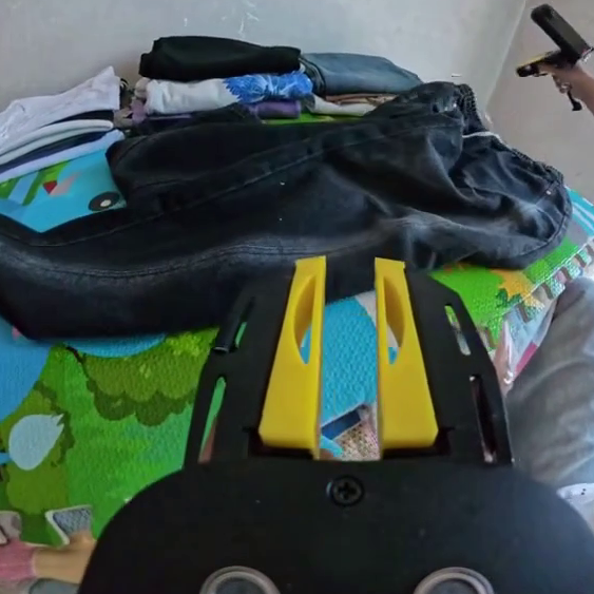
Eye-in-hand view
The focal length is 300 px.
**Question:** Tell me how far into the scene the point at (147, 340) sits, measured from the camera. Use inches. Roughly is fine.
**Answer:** ~10 inches

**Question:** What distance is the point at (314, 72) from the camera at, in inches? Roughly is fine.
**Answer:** ~25 inches

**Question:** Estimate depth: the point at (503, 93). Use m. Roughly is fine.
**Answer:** ~1.16 meters

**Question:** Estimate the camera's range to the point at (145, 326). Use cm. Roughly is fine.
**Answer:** ~26 centimeters

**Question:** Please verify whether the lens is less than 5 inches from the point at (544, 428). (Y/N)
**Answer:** N

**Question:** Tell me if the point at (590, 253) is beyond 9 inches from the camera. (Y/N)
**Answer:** Y

